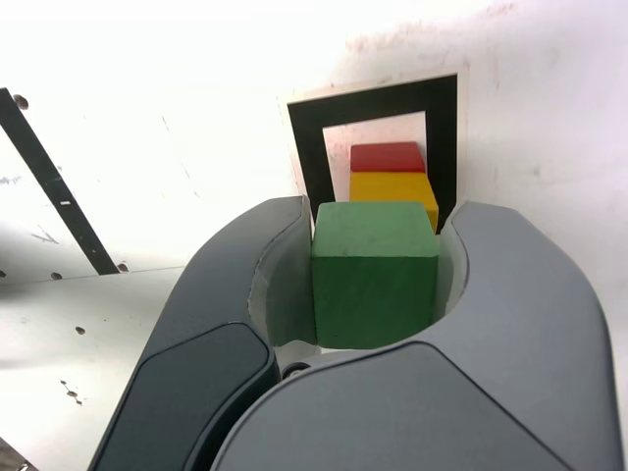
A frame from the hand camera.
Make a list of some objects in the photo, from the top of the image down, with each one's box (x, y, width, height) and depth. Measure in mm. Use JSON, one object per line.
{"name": "red block", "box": [350, 142, 75, 31], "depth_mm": 218}
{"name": "yellow block", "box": [349, 172, 89, 60], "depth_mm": 196}

